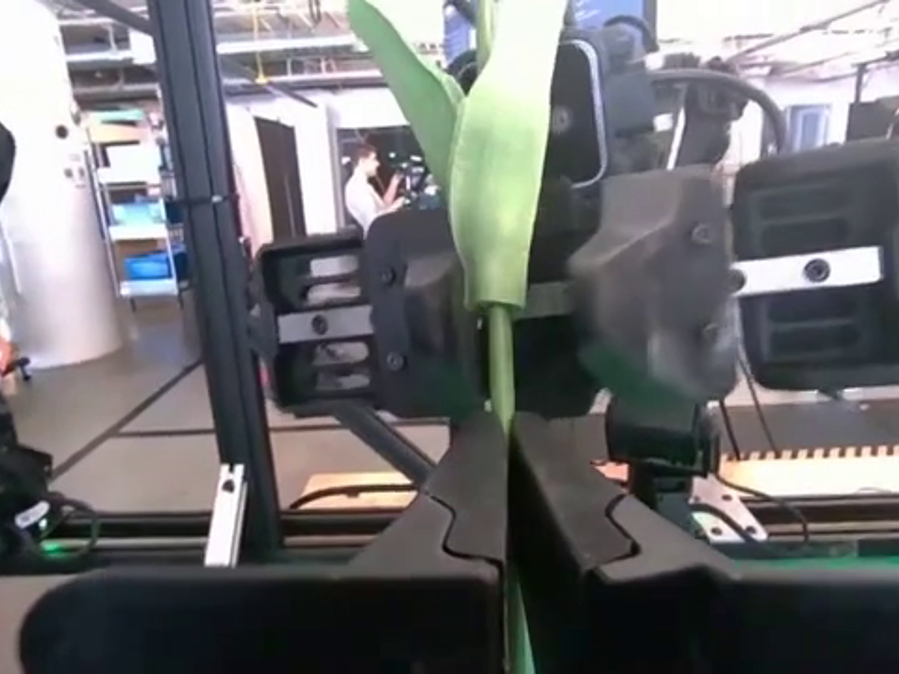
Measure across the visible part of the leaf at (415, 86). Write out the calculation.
Actual size ≈ 1.0 cm
Opposite edges: (396, 97), (442, 71)
Size in pixels = sqrt((442 - 396)^2 + (97 - 71)^2) = 53 px
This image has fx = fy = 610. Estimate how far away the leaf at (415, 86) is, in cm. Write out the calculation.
Distance from the camera = focal length * actual size / size in pixels = 610 * 1.0 / 53 = 11.5 cm
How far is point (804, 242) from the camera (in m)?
0.167
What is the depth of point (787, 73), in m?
4.399
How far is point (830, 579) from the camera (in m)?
0.035
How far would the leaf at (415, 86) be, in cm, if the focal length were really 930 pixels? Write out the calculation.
Distance from the camera = focal length * actual size / size in pixels = 930 * 1.0 / 53 = 17.5 cm
